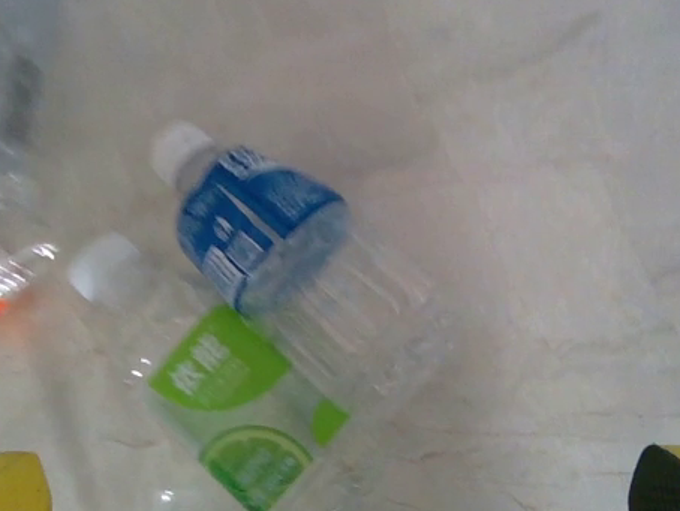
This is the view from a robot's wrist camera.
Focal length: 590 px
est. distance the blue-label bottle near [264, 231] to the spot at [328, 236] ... 0.025 metres
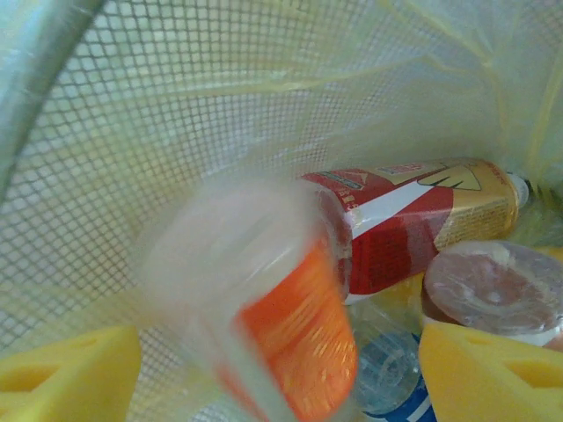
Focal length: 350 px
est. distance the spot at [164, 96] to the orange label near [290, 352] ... 0.098 metres
